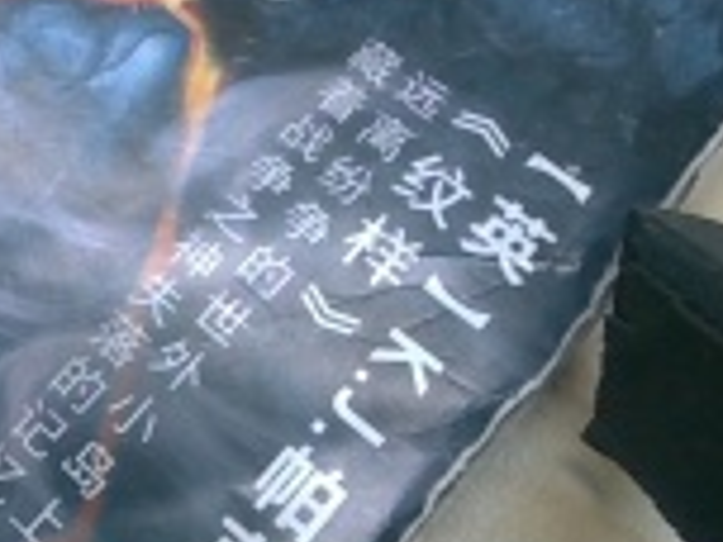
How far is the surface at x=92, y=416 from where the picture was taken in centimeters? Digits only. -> 10.2
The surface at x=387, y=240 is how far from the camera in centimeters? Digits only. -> 11.1
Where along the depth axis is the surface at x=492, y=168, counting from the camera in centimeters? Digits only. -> 10.5
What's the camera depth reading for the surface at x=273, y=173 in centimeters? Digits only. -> 11.2
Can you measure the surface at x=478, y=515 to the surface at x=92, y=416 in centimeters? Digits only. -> 4.1
